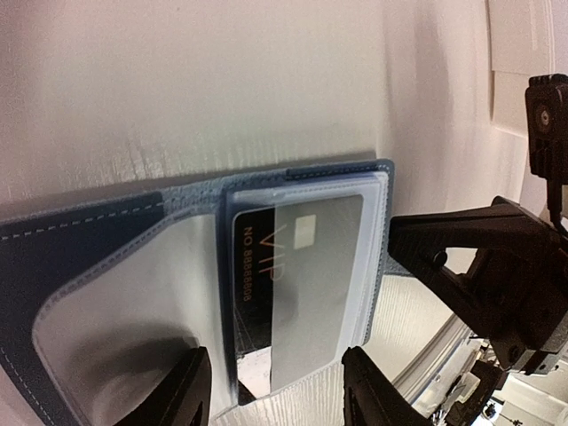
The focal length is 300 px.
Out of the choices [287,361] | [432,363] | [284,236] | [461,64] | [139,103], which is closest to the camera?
[139,103]

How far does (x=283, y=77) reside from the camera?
9.4cm

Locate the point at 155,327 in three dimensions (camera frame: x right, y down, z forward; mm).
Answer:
(-39, 39, 88)

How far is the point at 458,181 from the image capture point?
0.22m

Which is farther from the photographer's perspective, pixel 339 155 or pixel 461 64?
pixel 461 64

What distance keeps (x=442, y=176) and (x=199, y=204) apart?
0.573 ft

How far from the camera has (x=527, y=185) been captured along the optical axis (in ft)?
1.73

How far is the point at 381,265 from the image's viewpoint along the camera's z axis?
0.15 meters

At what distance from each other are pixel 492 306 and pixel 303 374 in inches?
4.03

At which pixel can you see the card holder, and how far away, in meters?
[107, 257], 0.074 meters

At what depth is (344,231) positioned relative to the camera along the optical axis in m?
0.12

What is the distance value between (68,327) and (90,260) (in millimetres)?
23

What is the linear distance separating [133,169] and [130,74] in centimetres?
2.5

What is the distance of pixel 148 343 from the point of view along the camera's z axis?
0.09 metres

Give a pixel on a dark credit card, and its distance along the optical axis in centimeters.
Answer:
[297, 280], 11.2 centimeters

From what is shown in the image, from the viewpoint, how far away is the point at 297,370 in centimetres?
13.3

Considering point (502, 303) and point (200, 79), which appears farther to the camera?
point (502, 303)

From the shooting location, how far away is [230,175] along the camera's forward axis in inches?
3.60

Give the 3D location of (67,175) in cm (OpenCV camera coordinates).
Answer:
(-5.2, -0.8, 6.3)
